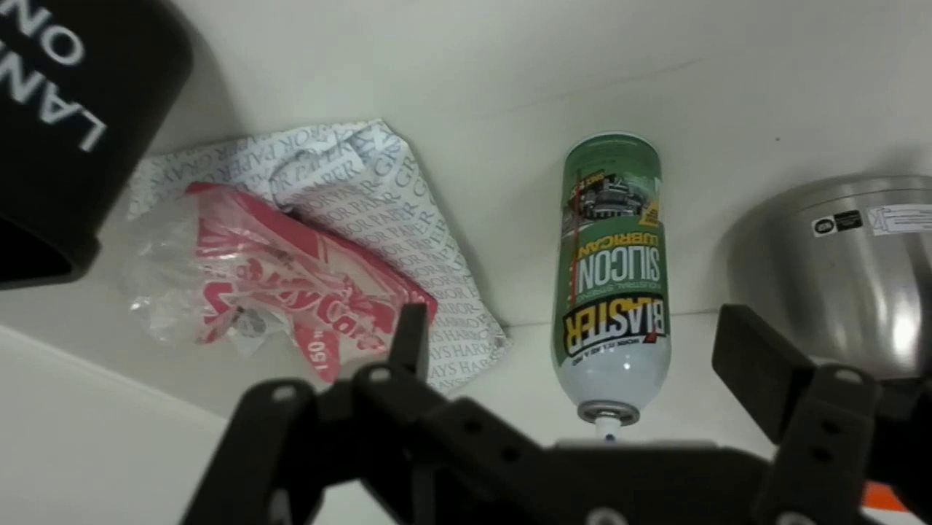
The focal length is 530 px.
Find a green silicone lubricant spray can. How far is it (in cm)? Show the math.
Position in the image: (613, 312)
Edges: (556, 286), (667, 286)
Apparent size = 667 - 556 = 111 px
Actual size: about 6.1 cm
Distance from the camera = focal length * actual size / apparent size = 530 * 6.1 / 111 = 29.1 cm
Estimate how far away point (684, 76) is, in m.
0.307
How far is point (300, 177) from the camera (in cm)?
36.0
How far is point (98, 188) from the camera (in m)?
0.250
